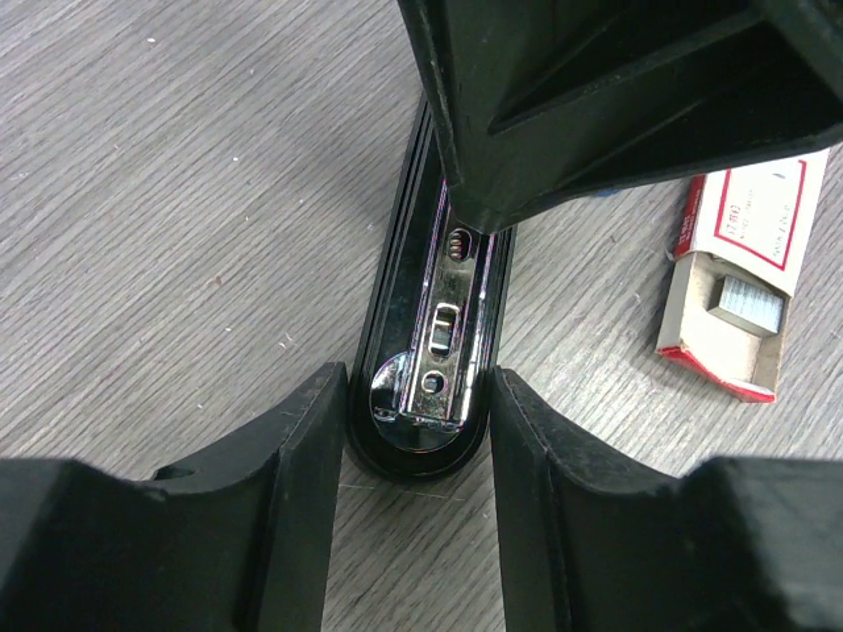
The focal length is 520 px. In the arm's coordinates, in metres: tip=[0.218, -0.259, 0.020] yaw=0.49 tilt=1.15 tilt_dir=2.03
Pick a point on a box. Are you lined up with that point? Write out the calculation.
Box: at (747, 223)
Spot straight below the gripper: (414, 376)
Error right in the picture ≈ 0.103 m
Error up in the picture ≈ 0.049 m
Picture right, in the arm's axes = (cos(yaw), sin(yaw)) = (cos(0.49), sin(0.49)) = (0.882, 0.471)
Picture up, in the arm's axes = (-sin(yaw), cos(yaw)) = (-0.471, 0.882)
Move = error right × picture right + error up × picture up = 0.103 × (0.882, 0.471) + 0.049 × (-0.471, 0.882) = (0.068, 0.092) m
Target = tip + move = (0.218, -0.259) + (0.068, 0.092) = (0.286, -0.167) m
Distance to move = √(0.068² + 0.092²) = 0.114 m
Lined up (within 0.02 m)? 0.114 ≥ 0.02, so no
